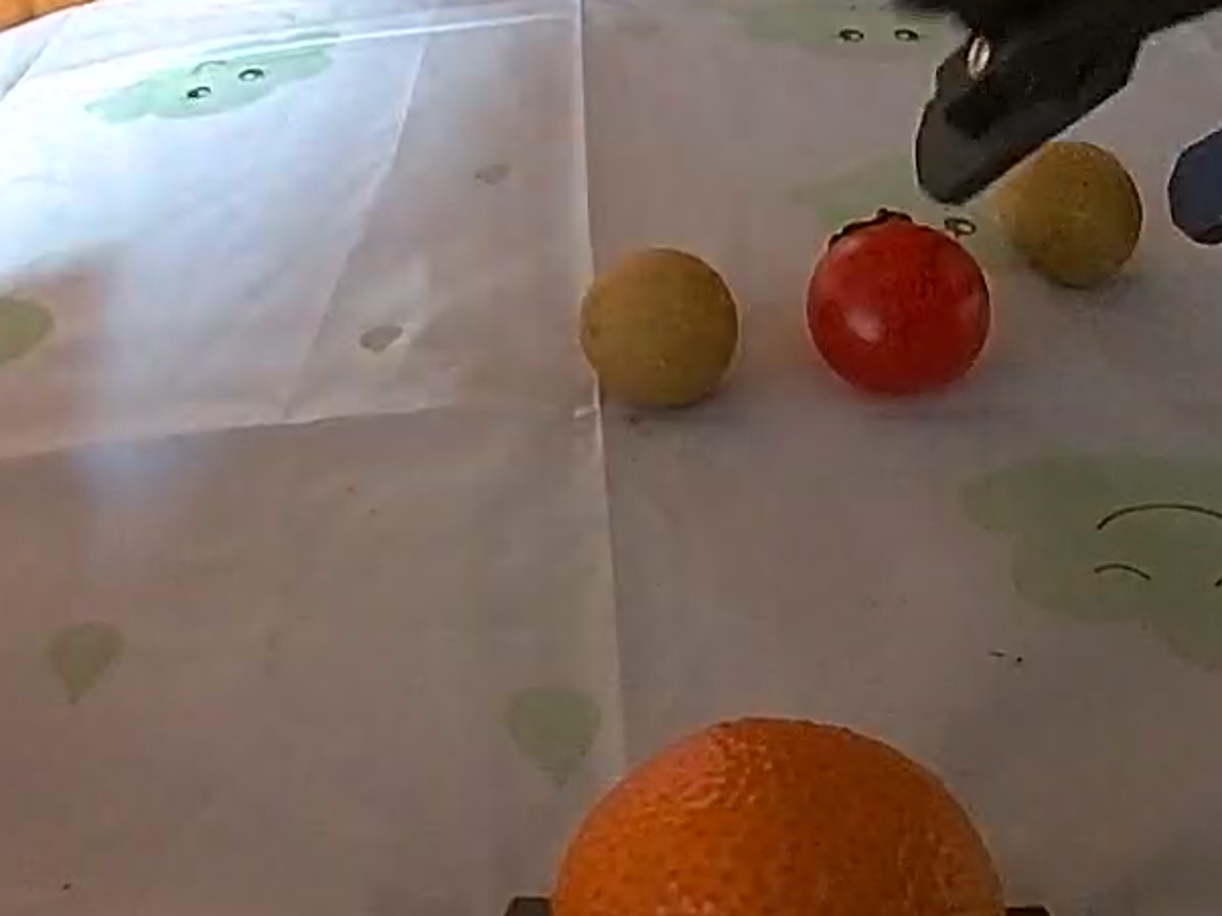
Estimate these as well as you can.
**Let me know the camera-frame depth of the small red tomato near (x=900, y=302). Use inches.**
It's 7.0 in away.

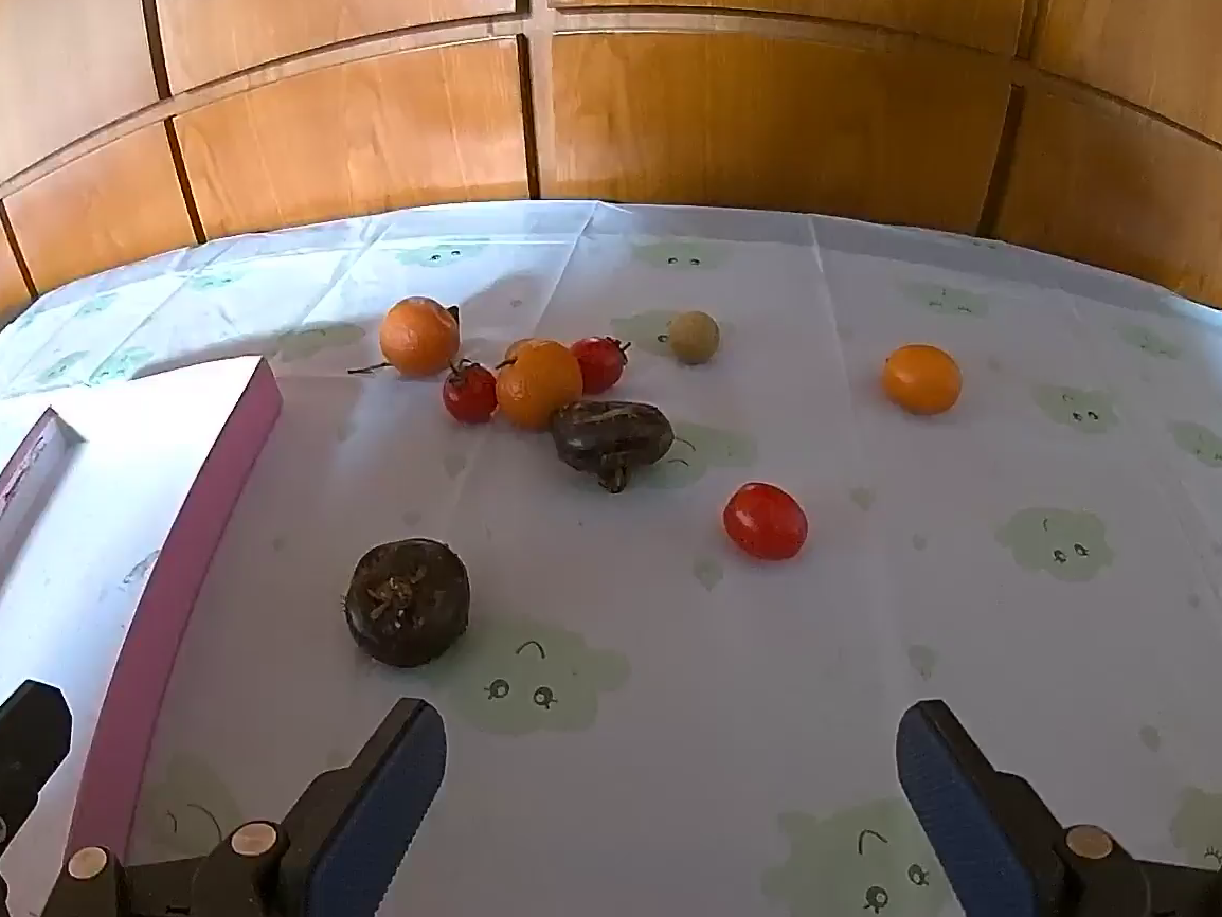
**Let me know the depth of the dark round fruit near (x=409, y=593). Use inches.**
It's 7.7 in away.

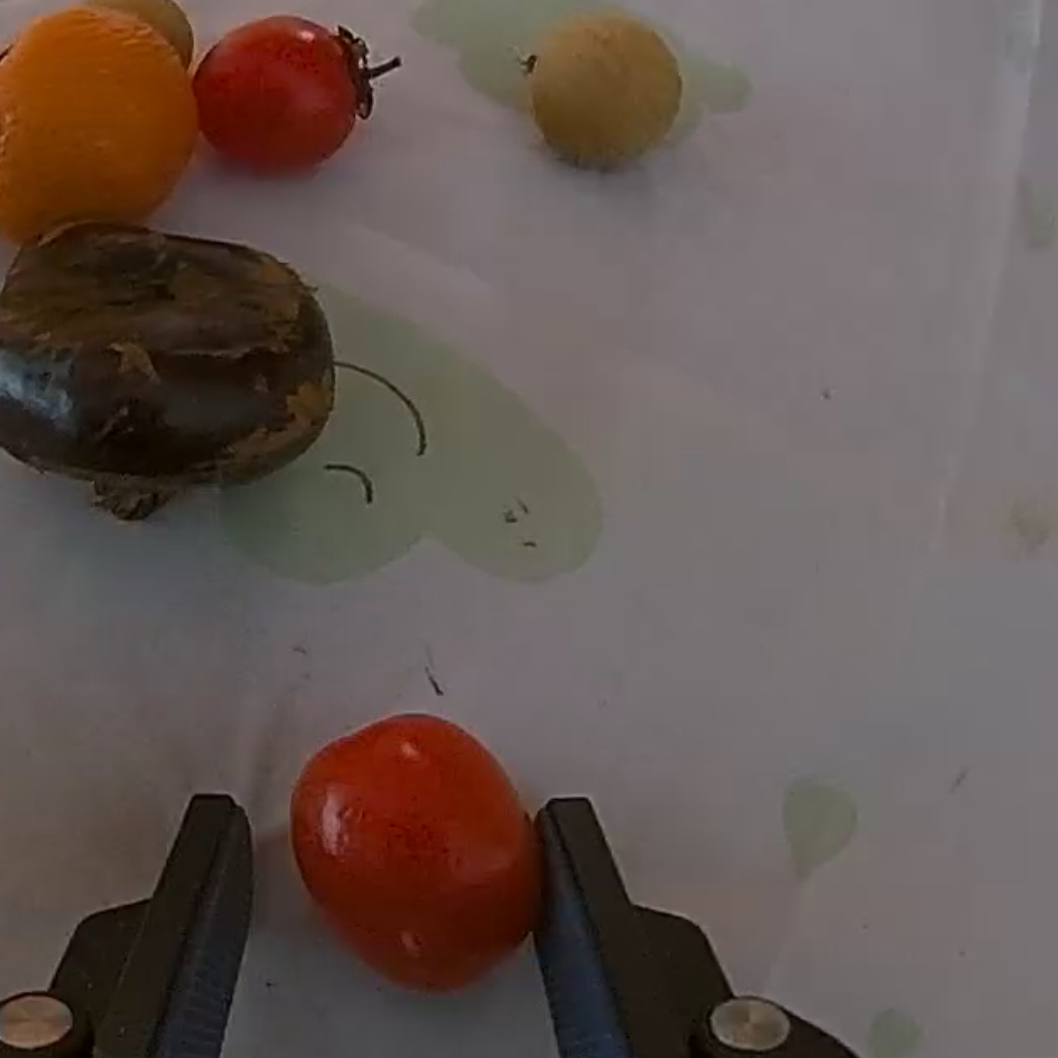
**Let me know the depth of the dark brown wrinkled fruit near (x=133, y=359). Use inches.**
It's 4.5 in away.

